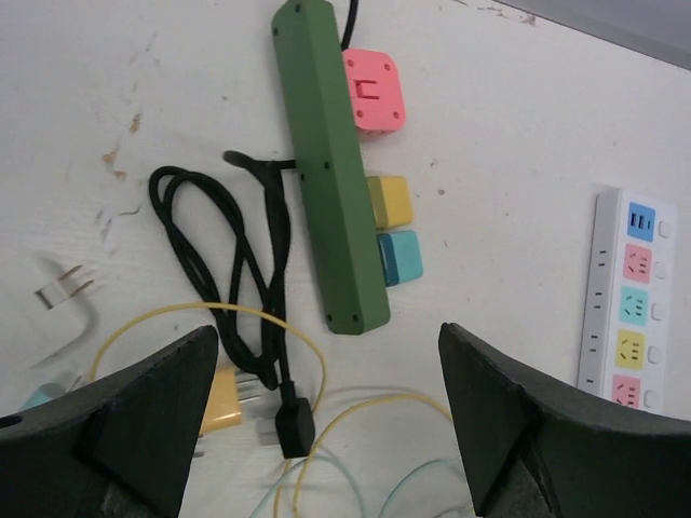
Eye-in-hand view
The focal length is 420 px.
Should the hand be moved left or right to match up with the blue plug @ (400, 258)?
right
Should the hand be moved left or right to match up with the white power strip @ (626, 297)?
right
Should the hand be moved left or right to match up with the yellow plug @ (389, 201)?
right
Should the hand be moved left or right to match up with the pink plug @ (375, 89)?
right
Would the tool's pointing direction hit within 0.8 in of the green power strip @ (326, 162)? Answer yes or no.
no
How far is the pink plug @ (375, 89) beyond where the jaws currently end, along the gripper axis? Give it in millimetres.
243 mm
